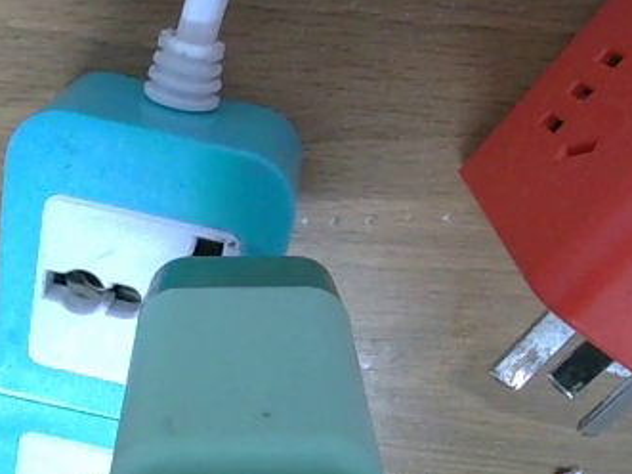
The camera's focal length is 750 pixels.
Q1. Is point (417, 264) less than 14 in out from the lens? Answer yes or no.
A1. yes

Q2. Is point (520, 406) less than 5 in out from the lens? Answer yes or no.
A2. no

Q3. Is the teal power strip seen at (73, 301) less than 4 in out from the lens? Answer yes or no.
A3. no

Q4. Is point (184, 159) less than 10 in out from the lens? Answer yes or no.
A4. yes

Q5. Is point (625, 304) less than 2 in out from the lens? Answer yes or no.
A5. no

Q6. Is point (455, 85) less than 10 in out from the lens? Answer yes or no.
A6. yes

